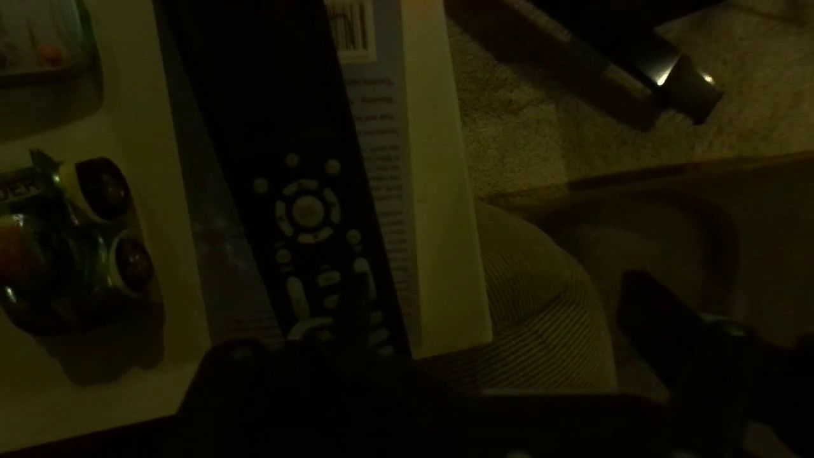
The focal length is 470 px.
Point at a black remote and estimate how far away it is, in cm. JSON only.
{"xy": [255, 43], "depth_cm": 18.1}
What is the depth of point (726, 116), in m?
1.01
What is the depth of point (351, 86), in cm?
20.7
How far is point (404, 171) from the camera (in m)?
0.22
